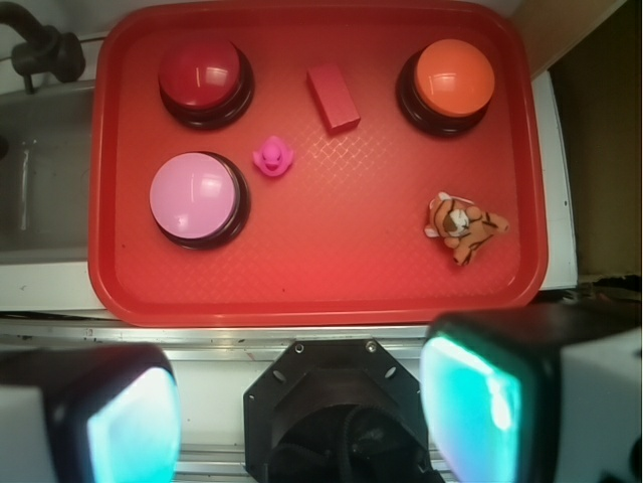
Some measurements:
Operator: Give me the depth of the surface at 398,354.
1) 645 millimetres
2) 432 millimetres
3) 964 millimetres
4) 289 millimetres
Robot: 4)
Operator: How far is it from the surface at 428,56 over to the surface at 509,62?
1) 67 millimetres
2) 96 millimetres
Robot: 2)
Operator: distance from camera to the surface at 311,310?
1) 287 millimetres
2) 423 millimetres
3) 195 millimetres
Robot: 1)
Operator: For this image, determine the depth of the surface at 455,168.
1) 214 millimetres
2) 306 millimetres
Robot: 2)
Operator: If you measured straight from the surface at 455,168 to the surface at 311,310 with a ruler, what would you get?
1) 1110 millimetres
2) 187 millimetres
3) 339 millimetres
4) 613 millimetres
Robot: 2)
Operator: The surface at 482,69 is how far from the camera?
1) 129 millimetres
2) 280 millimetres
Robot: 2)
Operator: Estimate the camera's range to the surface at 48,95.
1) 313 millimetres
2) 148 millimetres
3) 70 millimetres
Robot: 1)
